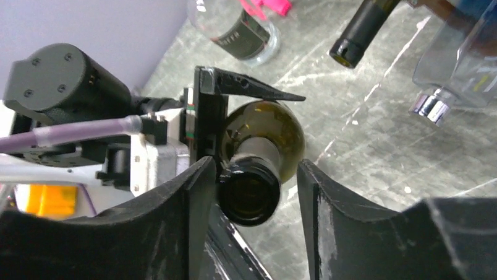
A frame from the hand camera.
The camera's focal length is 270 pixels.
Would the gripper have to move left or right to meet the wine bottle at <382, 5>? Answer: right
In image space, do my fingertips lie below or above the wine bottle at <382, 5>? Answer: below
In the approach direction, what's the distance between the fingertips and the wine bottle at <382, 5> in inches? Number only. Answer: 6.3
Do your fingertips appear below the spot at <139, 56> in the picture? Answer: yes
